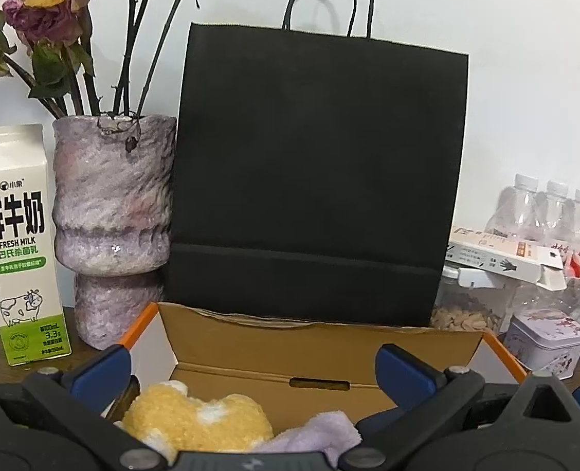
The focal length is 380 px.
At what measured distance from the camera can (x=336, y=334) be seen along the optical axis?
338 millimetres

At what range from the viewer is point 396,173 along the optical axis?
320 millimetres

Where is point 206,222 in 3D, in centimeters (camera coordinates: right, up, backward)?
(-7.3, 1.2, -33.0)

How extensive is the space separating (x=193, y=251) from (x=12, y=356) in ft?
0.717

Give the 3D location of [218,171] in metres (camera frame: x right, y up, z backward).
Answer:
(-0.060, 0.054, -0.320)

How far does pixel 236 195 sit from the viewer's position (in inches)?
12.82

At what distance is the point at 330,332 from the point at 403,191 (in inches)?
5.54

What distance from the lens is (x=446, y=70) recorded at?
29.3 cm

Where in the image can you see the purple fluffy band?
[320,432]

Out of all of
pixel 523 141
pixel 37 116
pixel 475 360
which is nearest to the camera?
pixel 475 360

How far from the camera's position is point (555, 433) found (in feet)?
0.186

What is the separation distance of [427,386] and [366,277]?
24.4cm

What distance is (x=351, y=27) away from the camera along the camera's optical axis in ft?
1.280

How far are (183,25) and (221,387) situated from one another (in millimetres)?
392

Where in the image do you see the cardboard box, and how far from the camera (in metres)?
(323,355), 0.345 metres

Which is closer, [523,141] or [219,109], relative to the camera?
[219,109]

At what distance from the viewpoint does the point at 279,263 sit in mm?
338

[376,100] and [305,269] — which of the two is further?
[305,269]

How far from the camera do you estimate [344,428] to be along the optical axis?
203 mm

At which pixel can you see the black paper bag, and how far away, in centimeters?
(318, 178), 32.4 centimeters

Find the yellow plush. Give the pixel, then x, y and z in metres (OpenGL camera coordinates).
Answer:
[199,417], at (-0.055, -0.115, -0.219)
